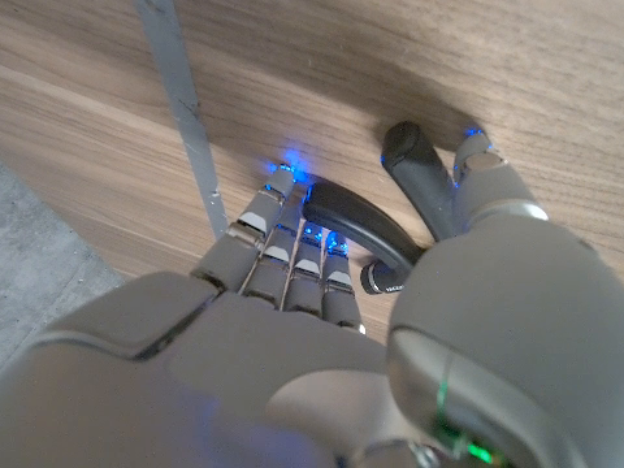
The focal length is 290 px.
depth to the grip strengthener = 165 mm
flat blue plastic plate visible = no
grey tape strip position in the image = column 178, row 111
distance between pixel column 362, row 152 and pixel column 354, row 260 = 103 mm
